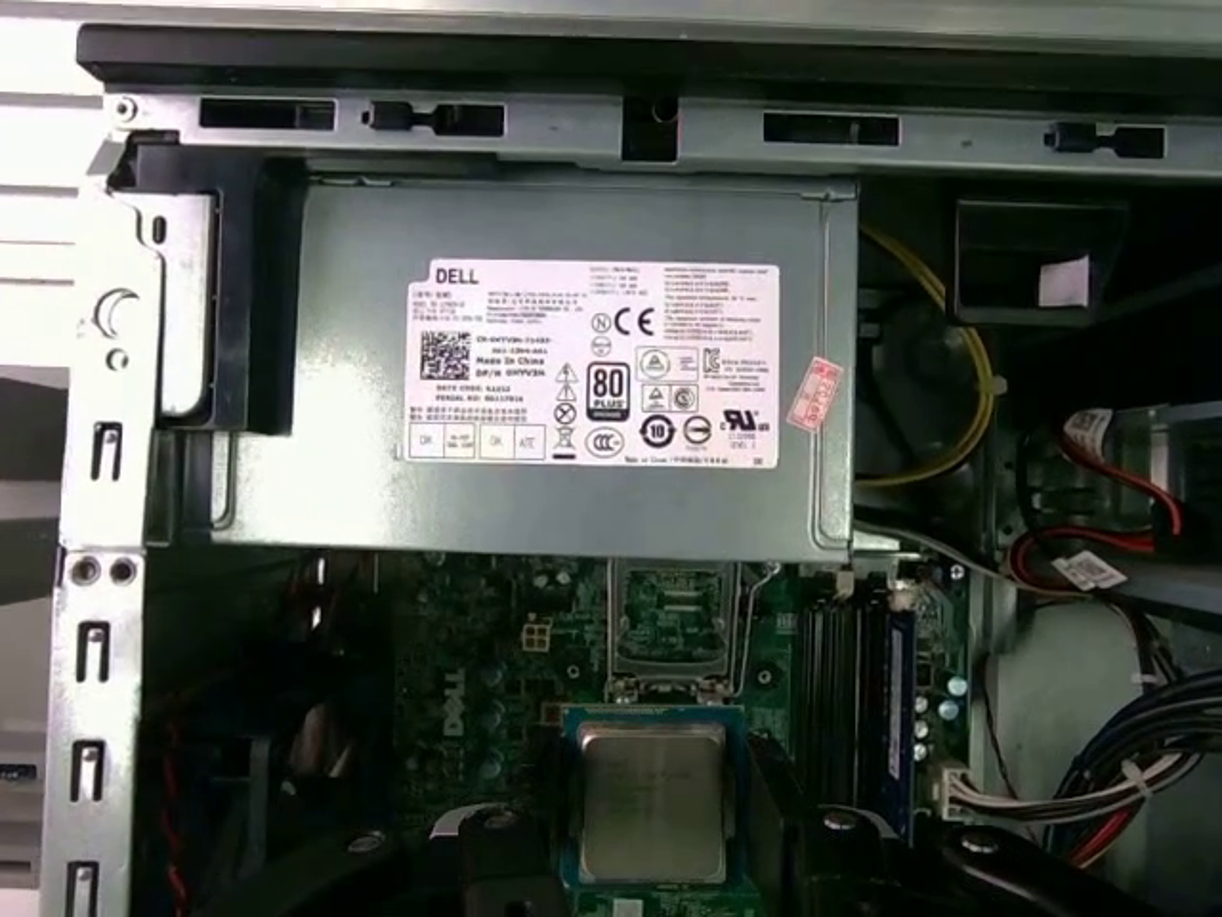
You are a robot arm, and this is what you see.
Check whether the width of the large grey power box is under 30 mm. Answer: No.
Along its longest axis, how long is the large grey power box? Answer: 116 mm.
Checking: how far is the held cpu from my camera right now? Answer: 153 mm.
